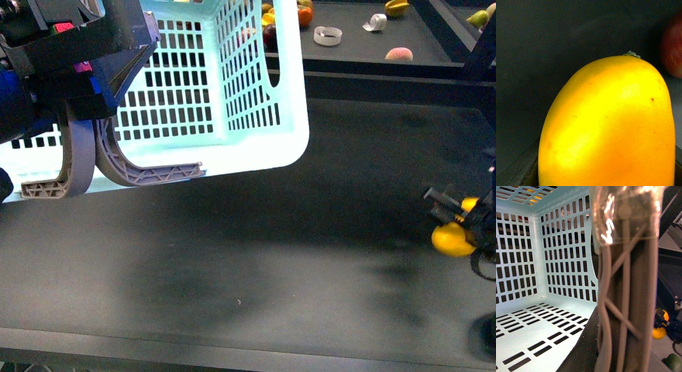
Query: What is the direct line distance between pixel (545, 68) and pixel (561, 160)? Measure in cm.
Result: 20.5 cm
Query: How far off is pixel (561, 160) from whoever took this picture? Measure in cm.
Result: 6.0 cm
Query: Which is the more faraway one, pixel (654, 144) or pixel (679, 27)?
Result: Pixel (679, 27)
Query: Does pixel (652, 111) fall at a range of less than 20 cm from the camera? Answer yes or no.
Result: Yes
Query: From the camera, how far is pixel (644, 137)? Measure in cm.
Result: 6.2 cm
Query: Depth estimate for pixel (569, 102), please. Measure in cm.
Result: 6.5 cm
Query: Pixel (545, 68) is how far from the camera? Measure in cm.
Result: 24.5 cm
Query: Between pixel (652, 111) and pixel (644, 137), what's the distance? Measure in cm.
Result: 1.1 cm
